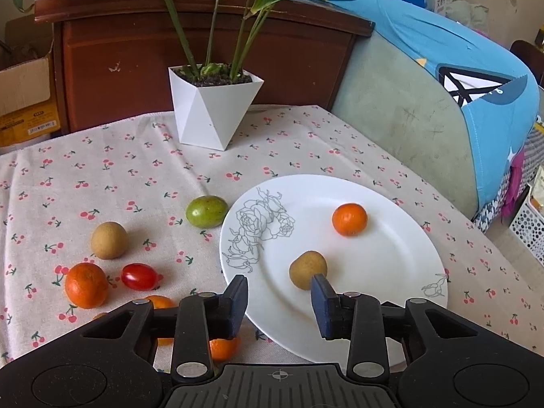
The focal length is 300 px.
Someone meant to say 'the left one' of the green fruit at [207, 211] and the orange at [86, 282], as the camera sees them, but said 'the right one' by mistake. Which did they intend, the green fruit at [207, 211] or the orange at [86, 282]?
the orange
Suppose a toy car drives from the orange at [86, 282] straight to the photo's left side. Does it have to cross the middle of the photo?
no
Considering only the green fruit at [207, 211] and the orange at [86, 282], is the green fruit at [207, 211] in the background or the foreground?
the background
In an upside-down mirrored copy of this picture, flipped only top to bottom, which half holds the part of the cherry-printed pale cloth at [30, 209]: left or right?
left
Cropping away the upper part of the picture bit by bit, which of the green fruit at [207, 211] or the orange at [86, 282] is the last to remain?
the orange
